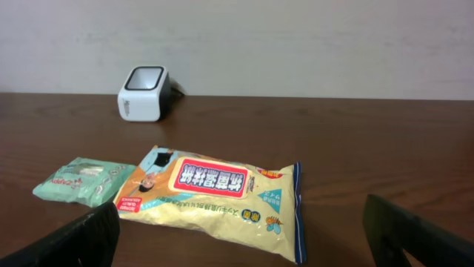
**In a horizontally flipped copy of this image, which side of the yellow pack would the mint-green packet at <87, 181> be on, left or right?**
right

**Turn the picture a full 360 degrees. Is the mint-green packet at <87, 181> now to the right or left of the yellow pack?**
left

